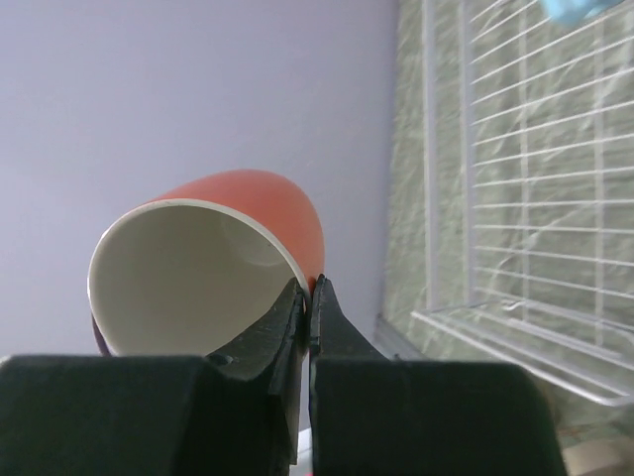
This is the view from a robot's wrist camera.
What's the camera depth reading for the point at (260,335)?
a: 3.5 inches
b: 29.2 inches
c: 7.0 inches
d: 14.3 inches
a
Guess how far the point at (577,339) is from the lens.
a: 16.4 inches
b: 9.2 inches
a
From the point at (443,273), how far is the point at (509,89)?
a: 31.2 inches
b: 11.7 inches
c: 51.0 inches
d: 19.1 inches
b
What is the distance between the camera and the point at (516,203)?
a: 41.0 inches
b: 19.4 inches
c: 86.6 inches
b
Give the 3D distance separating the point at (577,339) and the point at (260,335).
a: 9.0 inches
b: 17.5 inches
b
